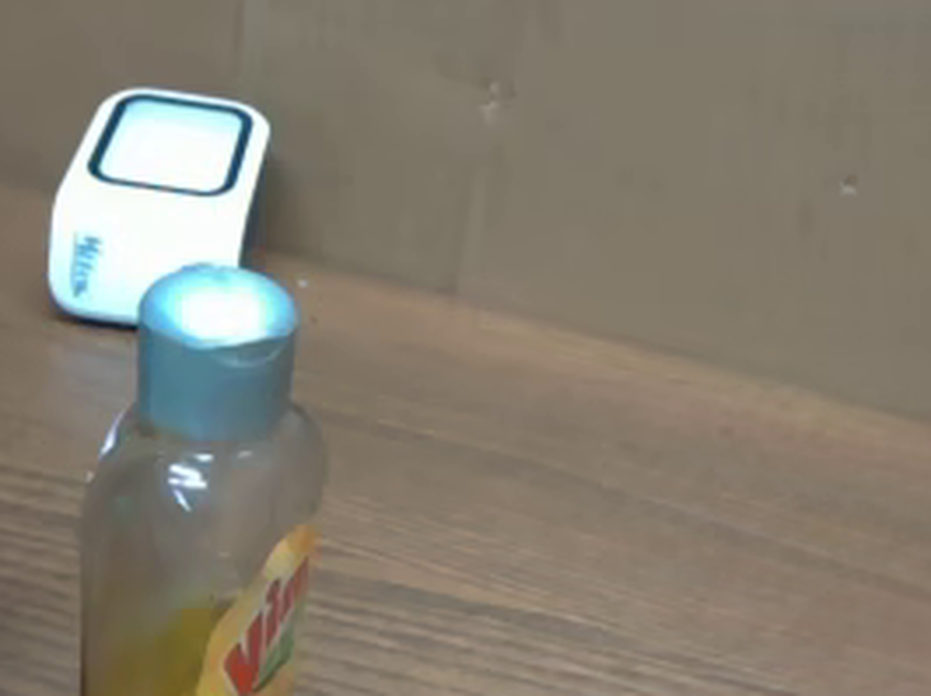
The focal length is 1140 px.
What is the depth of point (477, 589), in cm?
41.9
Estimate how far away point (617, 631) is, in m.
0.410
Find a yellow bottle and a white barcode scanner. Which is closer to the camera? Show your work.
Yellow bottle: at (197, 540), depth ≈ 22.2 cm
White barcode scanner: at (166, 166), depth ≈ 56.3 cm
Depths: 22.2 < 56.3
Answer: yellow bottle
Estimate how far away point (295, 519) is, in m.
0.235
